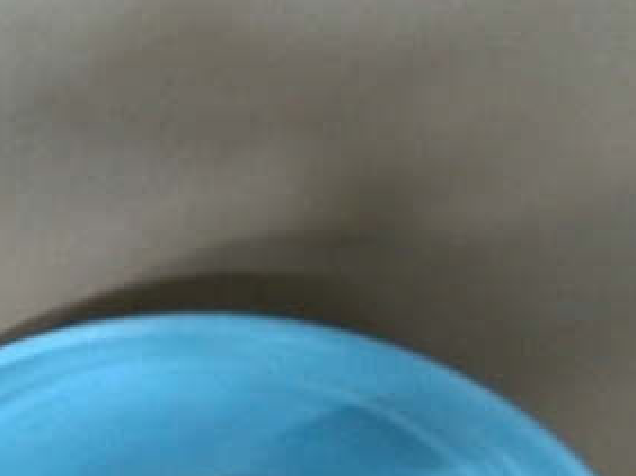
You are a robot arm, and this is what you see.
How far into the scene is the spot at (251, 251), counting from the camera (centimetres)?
17 cm

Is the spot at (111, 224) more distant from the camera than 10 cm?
yes

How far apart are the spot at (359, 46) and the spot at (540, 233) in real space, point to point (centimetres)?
5 cm

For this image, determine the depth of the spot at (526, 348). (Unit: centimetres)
19 cm

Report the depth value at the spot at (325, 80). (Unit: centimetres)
17 cm

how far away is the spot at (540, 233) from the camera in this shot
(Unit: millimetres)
179 mm

